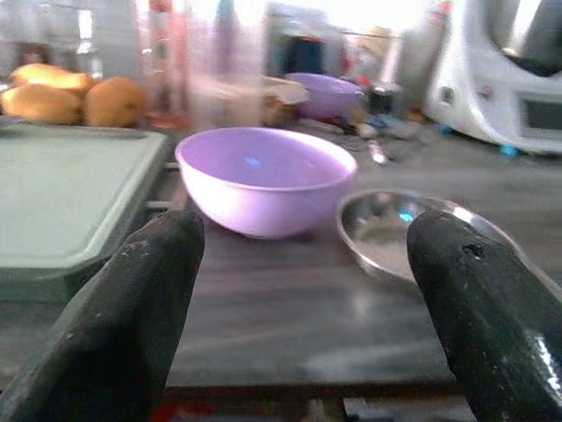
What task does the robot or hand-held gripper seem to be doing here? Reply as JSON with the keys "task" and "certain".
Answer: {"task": "reaching toward bowls on a counter, perhaps to pick one up", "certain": false}
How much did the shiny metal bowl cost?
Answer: The photo doesn't show the price of the metal bowl, so I can't tell.
Say the depth of pixel (x=435, y=188).
Answer: 0.411 m
From where this photo was taken, how far away is the purple bowl seen at (x=263, y=176)?
Answer: 0.323 m
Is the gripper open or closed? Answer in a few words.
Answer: It is open.
Where along the depth axis is pixel (x=500, y=287), counting from the camera?
Answer: 0.063 m
